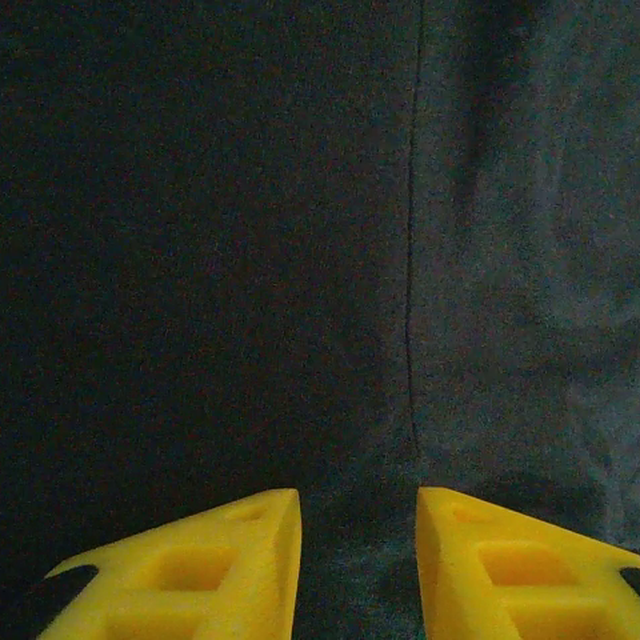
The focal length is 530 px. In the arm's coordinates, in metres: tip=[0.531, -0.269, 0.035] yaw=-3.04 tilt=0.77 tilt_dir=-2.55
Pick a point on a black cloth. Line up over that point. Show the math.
Black cloth: at (356, 254)
Spot straight below the gripper: (307, 489)
Error right in the image ~ 0.011 m
Error up in the image ~ 0.046 m
Image right, in the arm's axes = (cos(yaw), sin(yaw)) = (cos(-3.04), sin(-3.04)) = (-0.995, -0.101)
Image up, in the arm's axes = (-sin(yaw), cos(yaw)) = (0.101, -0.995)
Move = error right * image right + error up * image up = 0.011 * (-0.995, -0.101) + 0.046 * (0.101, -0.995) = (-0.006, -0.047) m
Goal = tip + move = (0.531, -0.269) + (-0.006, -0.047) = (0.525, -0.316) m
Distance to move = sqrt((-0.006)**2 + (-0.047)**2) = 0.047 m
Lined up before moving (within 0.02 m)? 0.047 >= 0.02, so no
